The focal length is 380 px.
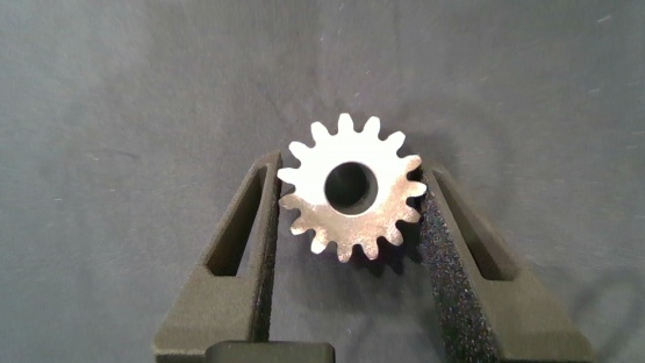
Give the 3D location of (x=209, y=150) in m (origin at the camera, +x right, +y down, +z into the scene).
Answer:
(-0.044, -0.012, 0.145)

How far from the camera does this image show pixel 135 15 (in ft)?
0.475

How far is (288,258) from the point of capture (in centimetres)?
14.5

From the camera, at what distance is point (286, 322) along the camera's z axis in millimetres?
147

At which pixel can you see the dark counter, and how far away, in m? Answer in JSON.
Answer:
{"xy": [117, 95], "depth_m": 0.147}

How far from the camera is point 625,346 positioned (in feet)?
0.457

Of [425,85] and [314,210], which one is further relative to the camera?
[425,85]

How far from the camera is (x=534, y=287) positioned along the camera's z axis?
0.075 m

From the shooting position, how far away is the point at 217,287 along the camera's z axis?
0.238 ft

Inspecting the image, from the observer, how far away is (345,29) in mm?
140

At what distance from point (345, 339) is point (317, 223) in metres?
0.058

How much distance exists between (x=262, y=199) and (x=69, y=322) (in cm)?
11.7

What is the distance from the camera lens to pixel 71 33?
147mm

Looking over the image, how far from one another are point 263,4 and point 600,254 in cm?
15.5

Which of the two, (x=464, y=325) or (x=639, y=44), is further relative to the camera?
(x=639, y=44)

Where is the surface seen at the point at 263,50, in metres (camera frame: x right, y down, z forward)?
(-0.023, -0.050, 0.142)

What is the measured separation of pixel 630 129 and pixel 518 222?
0.051 meters

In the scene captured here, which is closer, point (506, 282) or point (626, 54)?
point (506, 282)
